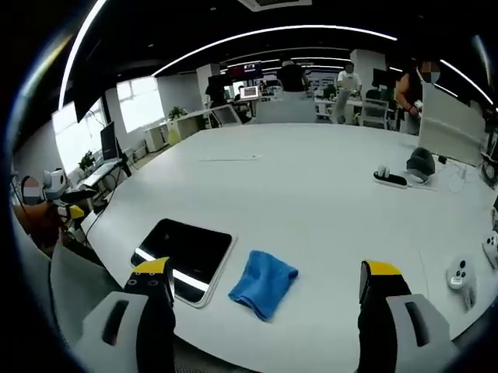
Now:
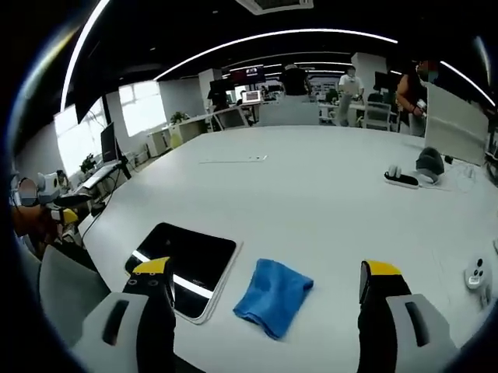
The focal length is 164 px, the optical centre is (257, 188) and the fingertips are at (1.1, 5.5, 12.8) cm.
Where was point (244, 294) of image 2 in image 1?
[238, 281]
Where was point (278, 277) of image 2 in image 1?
[267, 266]
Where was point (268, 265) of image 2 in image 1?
[259, 255]
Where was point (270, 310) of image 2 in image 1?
[259, 295]
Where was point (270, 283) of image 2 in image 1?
[260, 272]
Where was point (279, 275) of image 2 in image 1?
[268, 265]
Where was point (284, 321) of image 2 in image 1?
[271, 305]
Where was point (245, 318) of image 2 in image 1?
[238, 302]
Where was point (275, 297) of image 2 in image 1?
[264, 284]
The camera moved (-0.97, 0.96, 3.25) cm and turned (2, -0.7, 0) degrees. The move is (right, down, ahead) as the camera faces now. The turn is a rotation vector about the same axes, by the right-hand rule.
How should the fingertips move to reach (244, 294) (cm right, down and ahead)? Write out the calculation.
In image 1: (238, 281)
Lens distortion: too large to triangulate
Depth by eye ≈ 18.6 cm
Right of the camera ≈ -1.8 cm
Down from the camera ≈ 14.3 cm
From the fingertips = (right, down, depth) - fingertips = (-1.8, 14.3, 18.6) - (1.1, 5.5, 12.8) = (-2.9, 8.8, 5.8) cm
Would closing now pinch that exact spot? no
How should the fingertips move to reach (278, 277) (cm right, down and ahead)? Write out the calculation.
In image 1: (267, 266)
Lens distortion: too large to triangulate
Depth by eye ≈ 19.0 cm
Right of the camera ≈ 2.6 cm
Down from the camera ≈ 11.5 cm
From the fingertips = (right, down, depth) - fingertips = (2.6, 11.5, 19.0) - (1.1, 5.5, 12.8) = (1.5, 6.0, 6.2) cm
Would closing now pinch that exact spot? no
